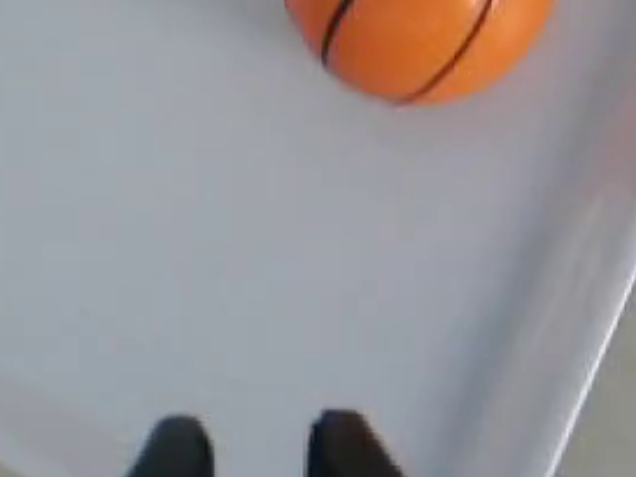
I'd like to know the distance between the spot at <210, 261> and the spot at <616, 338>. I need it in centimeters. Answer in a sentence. The spot at <210, 261> and the spot at <616, 338> sit about 10.1 cm from each other.
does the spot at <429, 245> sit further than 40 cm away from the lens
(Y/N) N
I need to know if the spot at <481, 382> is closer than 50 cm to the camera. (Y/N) Y
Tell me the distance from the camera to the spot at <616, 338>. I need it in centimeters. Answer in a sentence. The spot at <616, 338> sits 27.0 cm from the camera.
